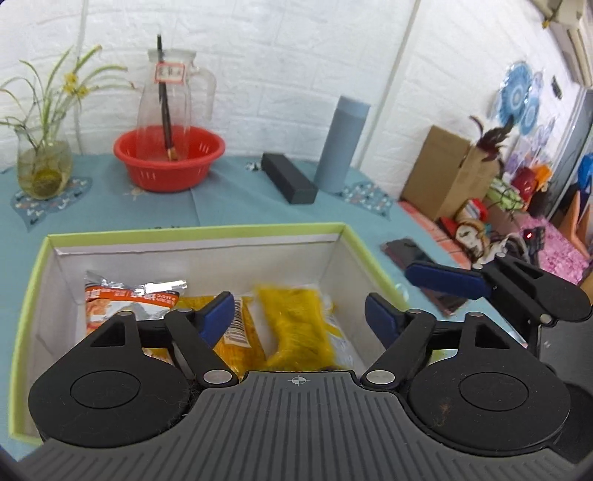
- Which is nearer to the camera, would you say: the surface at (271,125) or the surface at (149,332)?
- The surface at (149,332), by the look of it.
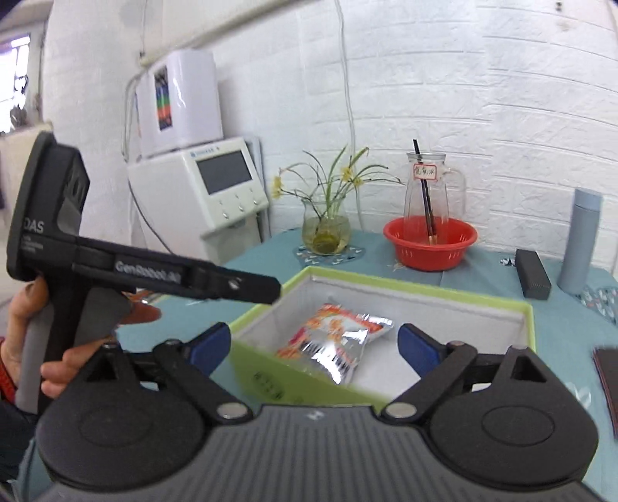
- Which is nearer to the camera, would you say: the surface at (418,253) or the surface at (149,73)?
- The surface at (418,253), by the look of it.
